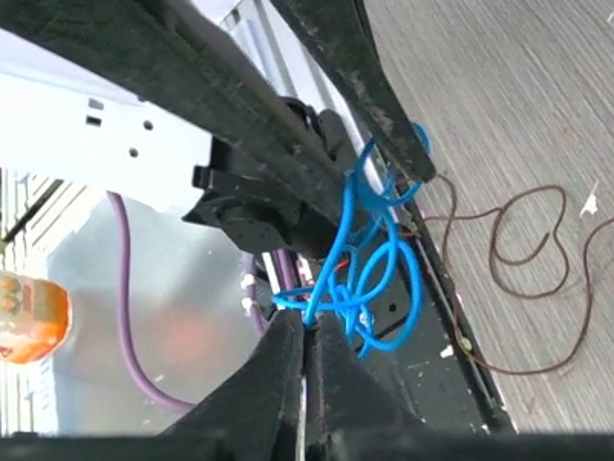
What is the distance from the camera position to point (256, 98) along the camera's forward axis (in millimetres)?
126

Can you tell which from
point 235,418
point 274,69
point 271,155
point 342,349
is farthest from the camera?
point 274,69

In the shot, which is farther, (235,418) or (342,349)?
(342,349)

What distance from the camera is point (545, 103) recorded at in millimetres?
421

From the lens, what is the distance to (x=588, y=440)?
3.4 cm

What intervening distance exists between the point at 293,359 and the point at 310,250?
1.186ft

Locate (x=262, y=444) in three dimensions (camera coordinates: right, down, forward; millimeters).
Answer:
(-5, 24, 73)

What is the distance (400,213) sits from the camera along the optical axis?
1.590 ft

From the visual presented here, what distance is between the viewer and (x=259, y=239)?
42.9cm

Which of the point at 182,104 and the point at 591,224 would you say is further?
the point at 591,224

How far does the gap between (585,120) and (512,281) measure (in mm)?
107

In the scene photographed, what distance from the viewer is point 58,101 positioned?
14.13 inches

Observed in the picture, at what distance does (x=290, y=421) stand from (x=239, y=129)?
0.064m

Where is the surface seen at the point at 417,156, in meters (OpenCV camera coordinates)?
(0.024, -0.016, 0.143)

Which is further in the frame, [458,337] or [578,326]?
[458,337]

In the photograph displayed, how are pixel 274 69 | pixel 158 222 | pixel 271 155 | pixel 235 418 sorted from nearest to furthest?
pixel 235 418
pixel 271 155
pixel 274 69
pixel 158 222

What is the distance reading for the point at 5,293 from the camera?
692 millimetres

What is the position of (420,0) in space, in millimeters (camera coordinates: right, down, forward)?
(90, -182, 526)

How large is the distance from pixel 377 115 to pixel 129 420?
22.29 inches

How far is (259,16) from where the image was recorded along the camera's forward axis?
2.200ft

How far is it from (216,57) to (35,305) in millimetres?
664

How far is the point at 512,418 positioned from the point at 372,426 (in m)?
0.329

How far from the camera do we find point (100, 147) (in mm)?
367
